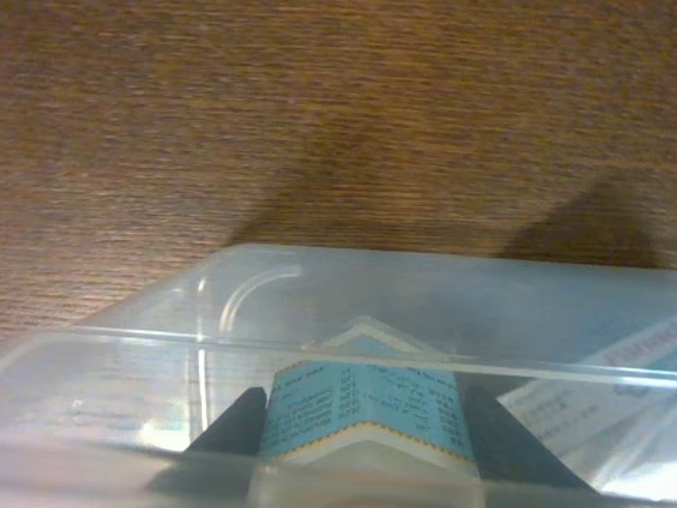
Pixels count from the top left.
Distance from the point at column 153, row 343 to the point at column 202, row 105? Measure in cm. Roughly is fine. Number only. 7
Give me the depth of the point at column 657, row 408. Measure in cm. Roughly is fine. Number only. 12
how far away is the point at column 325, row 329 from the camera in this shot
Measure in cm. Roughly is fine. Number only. 13
